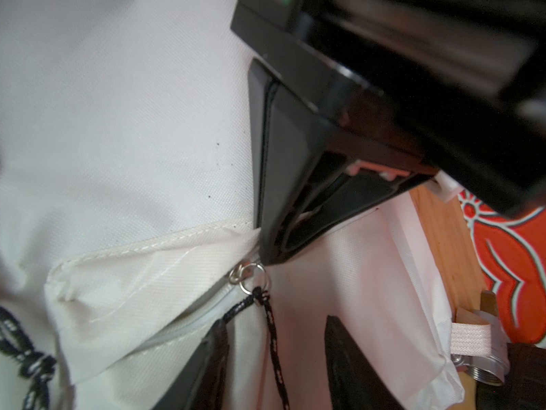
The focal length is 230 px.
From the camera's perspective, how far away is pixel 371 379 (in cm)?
6.3

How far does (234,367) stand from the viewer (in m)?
0.097

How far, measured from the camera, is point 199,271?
9.2cm

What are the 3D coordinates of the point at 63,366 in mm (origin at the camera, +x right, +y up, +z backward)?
(-80, -58, -91)

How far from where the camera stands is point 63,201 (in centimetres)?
9.5

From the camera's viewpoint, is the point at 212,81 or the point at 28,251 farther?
the point at 212,81

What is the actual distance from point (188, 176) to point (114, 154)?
0.033 meters

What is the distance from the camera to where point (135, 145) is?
105 mm

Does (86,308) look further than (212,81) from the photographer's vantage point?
No

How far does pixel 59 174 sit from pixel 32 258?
32 millimetres

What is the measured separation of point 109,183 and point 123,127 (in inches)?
0.99

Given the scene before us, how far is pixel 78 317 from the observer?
91mm

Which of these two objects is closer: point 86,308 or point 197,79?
point 86,308

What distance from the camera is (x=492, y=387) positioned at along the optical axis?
269mm

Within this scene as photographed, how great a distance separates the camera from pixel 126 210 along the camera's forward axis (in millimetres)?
98

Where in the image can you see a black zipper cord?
(273, 330)

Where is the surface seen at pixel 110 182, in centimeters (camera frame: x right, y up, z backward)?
(-7.0, 0.9, -10.1)
